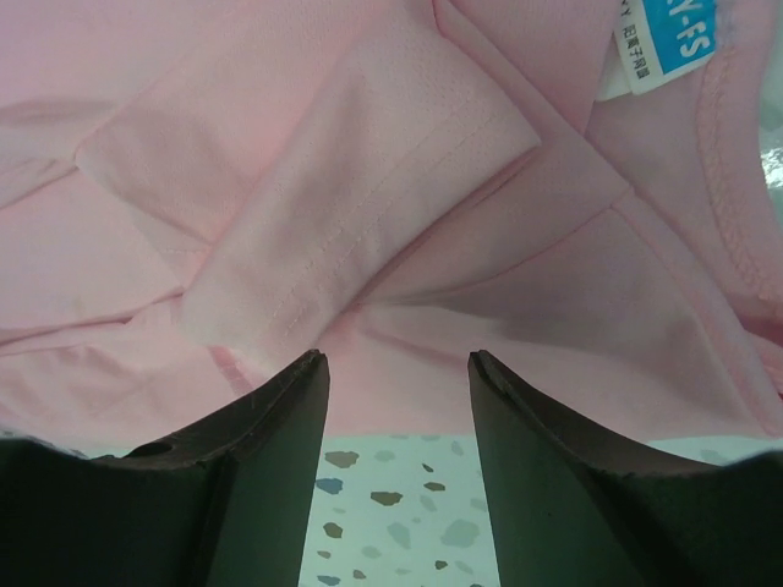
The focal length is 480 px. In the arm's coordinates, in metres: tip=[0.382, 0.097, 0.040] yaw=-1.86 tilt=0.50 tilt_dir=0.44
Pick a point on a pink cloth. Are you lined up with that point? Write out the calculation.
Pink cloth: pixel (395, 186)
Going straight down, the gripper lands at: (422, 318)
Gap right in the image ≈ -0.007 m
Gap up in the image ≈ 0.048 m
Image right, in the arm's axes = (cos(yaw), sin(yaw)) = (cos(-1.86), sin(-1.86)) = (-0.285, -0.958)
Image up, in the arm's axes = (-sin(yaw), cos(yaw)) = (0.958, -0.285)
Move = gap right × image right + gap up × image up = -0.007 × (-0.285, -0.958) + 0.048 × (0.958, -0.285) = (0.048, -0.007) m
New position = tip + move = (0.382, 0.097) + (0.048, -0.007) = (0.430, 0.090) m
Length of the move = √(0.048² + (-0.007)²) = 0.049 m
Lined up (within 0.02 m)? 0.049 ≥ 0.02, so no
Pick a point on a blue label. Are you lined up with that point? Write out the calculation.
Blue label: pixel (680, 23)
Going straight down, the gripper lands at: (422, 318)
Gap right in the image ≈ 0.060 m
Gap up in the image ≈ 0.091 m
Image right, in the arm's axes = (cos(yaw), sin(yaw)) = (cos(-1.86), sin(-1.86)) = (-0.285, -0.958)
Image up, in the arm's axes = (-sin(yaw), cos(yaw)) = (0.958, -0.285)
Move = gap right × image right + gap up × image up = 0.060 × (-0.285, -0.958) + 0.091 × (0.958, -0.285) = (0.070, -0.083) m
New position = tip + move = (0.382, 0.097) + (0.070, -0.083) = (0.452, 0.014) m
Length of the move = √(0.070² + (-0.083)²) = 0.109 m
Lined up (within 0.02 m)? 0.109 ≥ 0.02, so no
